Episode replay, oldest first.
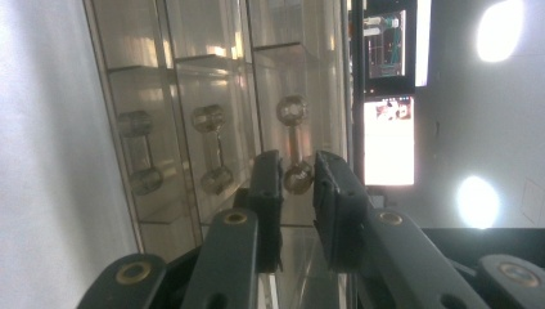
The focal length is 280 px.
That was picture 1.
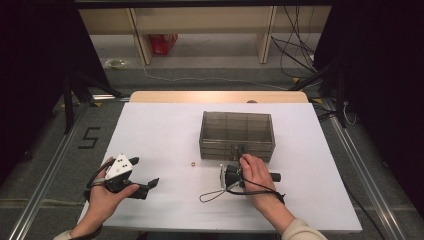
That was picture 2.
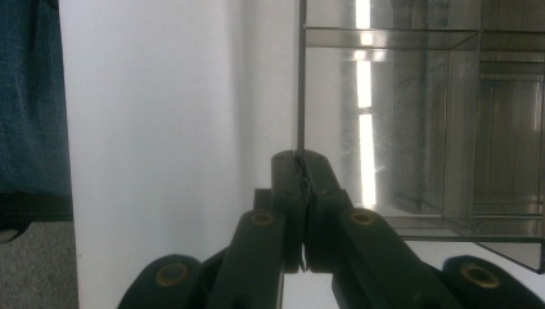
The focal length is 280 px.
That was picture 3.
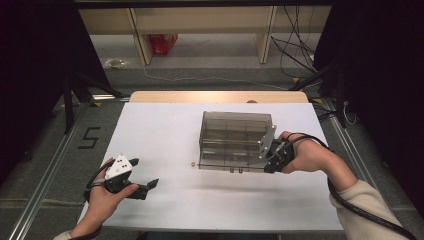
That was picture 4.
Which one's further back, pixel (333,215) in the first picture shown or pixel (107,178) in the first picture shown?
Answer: Pixel (107,178) in the first picture shown.
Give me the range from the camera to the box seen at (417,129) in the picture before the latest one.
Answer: Approx. 19.7 cm.
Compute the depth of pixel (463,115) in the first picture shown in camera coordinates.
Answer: Approx. 244.7 cm.
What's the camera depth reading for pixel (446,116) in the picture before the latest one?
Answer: Approx. 19.7 cm.
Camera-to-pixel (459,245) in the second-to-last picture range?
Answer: Approx. 20.0 cm.
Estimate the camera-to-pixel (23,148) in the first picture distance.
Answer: Approx. 9.7 cm.
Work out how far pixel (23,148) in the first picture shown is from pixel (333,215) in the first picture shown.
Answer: Approx. 10.7 cm.
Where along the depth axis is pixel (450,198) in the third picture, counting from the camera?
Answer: Approx. 20.2 cm.
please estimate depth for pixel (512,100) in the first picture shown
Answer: Approx. 205.8 cm.
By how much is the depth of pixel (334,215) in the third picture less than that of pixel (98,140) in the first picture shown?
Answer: 4.6 cm.
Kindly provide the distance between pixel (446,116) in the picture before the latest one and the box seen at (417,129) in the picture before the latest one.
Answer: Approx. 2.3 cm.
